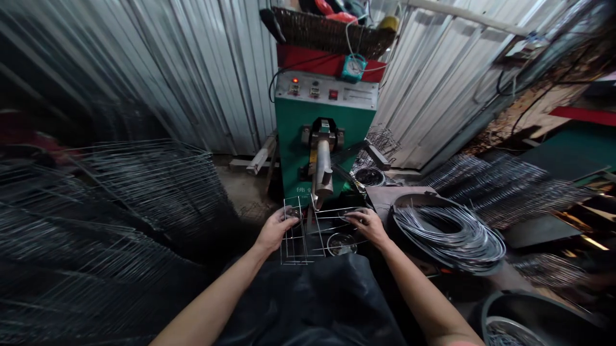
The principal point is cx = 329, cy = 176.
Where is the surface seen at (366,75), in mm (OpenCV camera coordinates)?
(129, -461, 526)

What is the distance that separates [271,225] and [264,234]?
0.03 meters

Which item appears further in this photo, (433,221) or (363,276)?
(433,221)

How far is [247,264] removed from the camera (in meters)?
0.29

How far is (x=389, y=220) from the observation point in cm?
69.0

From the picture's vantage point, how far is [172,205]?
495 millimetres

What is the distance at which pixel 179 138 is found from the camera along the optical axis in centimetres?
124.7

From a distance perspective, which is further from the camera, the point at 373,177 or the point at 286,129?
the point at 373,177

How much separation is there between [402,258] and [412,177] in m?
1.69

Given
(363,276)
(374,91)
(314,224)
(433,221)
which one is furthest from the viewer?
(314,224)

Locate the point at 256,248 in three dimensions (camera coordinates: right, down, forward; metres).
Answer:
(-0.148, 0.197, 0.311)

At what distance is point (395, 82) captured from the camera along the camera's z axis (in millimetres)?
970

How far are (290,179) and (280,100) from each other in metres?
0.48

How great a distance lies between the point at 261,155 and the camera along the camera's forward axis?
0.51 metres

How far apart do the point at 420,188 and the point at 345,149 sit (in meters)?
0.60

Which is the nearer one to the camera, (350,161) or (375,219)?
(375,219)

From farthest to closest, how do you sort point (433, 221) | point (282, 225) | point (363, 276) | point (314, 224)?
point (314, 224)
point (433, 221)
point (363, 276)
point (282, 225)

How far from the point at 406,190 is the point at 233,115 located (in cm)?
135.0

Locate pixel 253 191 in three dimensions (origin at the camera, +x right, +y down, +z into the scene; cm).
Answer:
(-63.4, 17.7, 128.0)

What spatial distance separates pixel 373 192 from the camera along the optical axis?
830mm

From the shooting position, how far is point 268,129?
1.20 metres

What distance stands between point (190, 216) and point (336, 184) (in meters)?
0.63

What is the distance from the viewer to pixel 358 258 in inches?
19.13
